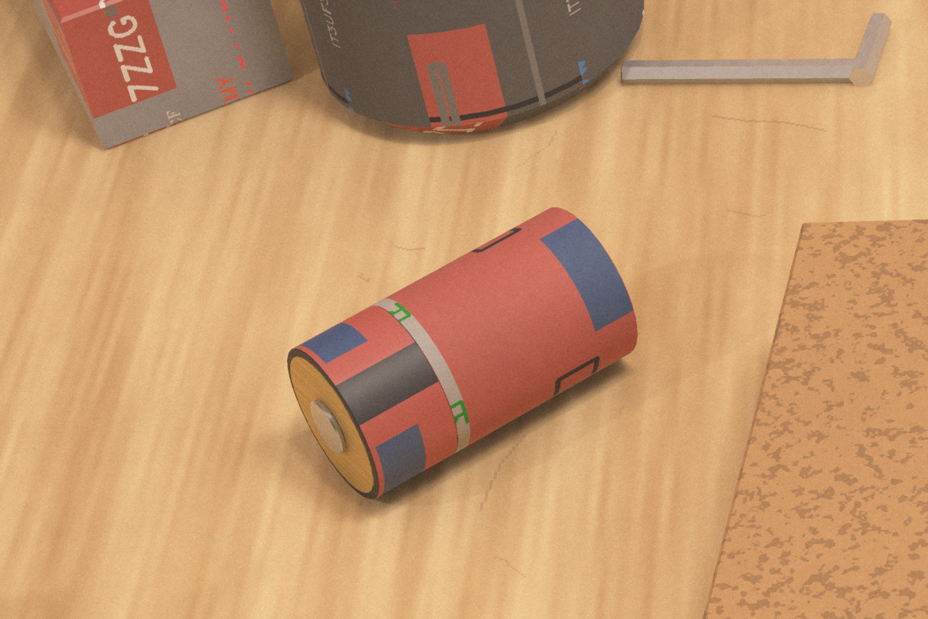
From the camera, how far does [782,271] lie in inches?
23.92

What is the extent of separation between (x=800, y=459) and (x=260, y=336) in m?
0.161

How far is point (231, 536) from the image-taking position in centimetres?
57.8

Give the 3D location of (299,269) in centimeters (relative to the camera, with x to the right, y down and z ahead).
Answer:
(-3.6, -0.9, 64.5)

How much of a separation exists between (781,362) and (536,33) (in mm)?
152

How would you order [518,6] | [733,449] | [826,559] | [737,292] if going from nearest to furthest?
[826,559] → [733,449] → [737,292] → [518,6]

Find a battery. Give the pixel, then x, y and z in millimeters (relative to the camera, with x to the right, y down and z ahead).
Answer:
[462,351], at (0, 8, 564)

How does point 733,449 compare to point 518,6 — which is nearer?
point 733,449

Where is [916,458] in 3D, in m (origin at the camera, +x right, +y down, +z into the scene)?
(0.076, 0.025, 0.498)

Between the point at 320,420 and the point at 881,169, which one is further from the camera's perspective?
the point at 881,169

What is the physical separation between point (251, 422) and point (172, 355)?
3.3 cm

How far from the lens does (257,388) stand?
614 millimetres

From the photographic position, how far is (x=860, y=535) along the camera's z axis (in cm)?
48.6

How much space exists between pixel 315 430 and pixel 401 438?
0.029 metres

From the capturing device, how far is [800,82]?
66.0 cm

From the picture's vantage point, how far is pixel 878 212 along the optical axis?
2.023ft

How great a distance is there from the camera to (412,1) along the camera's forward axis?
2.122 ft

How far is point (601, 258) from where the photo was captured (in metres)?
0.575
